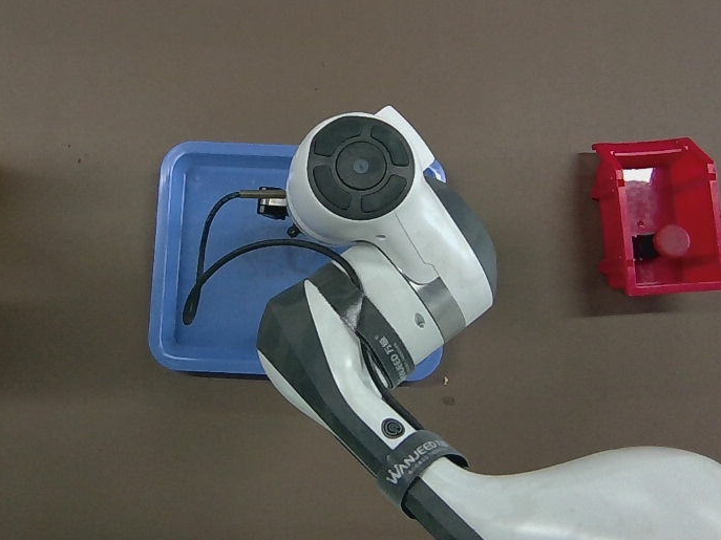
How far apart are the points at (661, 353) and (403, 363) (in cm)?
49.5
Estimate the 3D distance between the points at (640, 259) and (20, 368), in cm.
72.7
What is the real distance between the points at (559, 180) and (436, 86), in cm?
18.8
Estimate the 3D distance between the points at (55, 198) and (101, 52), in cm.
18.8
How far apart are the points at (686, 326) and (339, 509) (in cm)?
45.7
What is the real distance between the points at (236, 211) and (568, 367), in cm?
43.0
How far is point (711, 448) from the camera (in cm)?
82.5
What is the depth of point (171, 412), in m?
0.837
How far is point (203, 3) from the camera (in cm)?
88.9
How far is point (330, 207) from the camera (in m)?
0.450
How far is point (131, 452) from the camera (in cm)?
82.6
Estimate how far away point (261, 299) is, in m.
0.844
